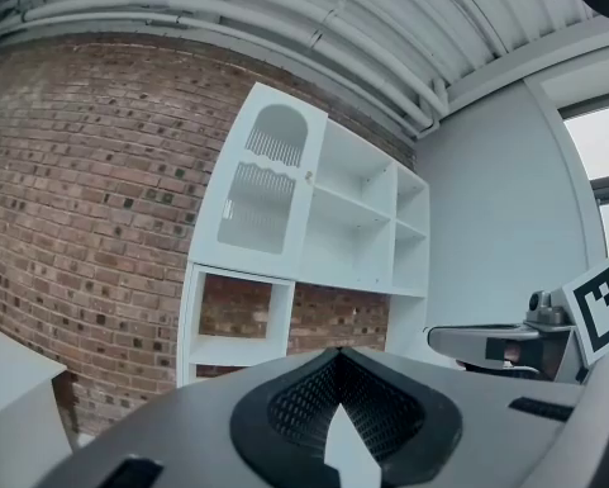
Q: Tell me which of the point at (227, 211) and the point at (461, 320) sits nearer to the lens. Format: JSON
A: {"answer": "point at (227, 211)"}
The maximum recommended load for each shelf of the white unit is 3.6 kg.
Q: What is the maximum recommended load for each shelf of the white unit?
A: 3.6 kg
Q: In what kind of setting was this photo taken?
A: It was taken indoors, in a room with a brick wall and exposed pipes along the ceiling.
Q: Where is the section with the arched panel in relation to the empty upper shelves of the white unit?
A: To the left of the shelves
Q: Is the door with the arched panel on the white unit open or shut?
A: Shut
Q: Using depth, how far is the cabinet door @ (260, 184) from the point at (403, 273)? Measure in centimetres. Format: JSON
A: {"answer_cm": 85.5}
